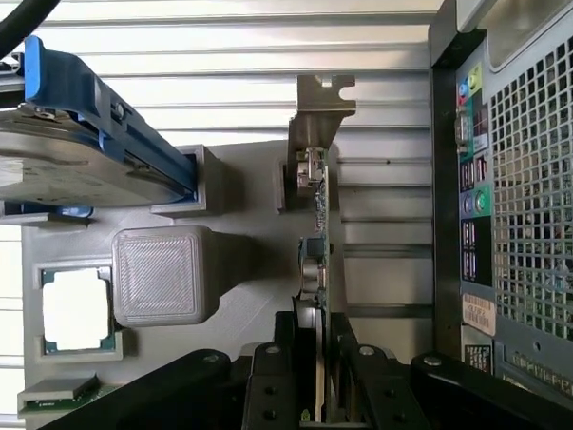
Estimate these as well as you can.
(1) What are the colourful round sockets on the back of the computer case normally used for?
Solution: They're normally used for plugging in devices such as speakers, a keyboard or a mouse.
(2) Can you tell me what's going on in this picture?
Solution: A black gripper holds a thin circuit card with a metal bracket above a grey tray of computer parts, with a computer case on the right.
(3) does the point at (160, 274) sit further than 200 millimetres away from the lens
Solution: No
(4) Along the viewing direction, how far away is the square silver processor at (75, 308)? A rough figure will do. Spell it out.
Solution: Two hundred thirty-six millimetres
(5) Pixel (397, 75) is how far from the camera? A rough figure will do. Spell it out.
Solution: Two hundred sixty millimetres
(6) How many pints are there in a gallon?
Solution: There are eight pints in a gallon.
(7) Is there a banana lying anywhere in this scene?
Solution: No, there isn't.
